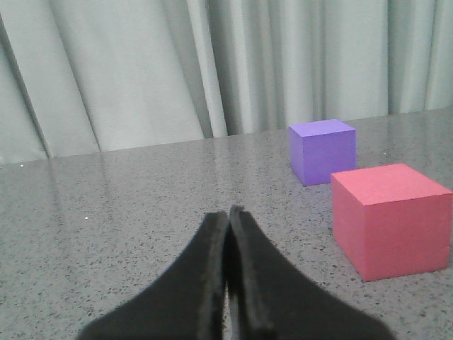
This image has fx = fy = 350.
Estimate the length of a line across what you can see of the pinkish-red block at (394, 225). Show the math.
Actual size: about 8.0 cm
Edges: (386, 166), (401, 274)
Apparent size = sqrt((401 - 386)^2 + (274 - 166)^2) = 109 px
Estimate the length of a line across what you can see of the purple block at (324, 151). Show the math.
Actual size: about 7.7 cm
Edges: (320, 121), (328, 182)
Apparent size = sqrt((328 - 320)^2 + (182 - 121)^2) = 62 px
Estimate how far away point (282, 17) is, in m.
0.61
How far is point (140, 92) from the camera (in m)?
0.63
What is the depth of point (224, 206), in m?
0.38
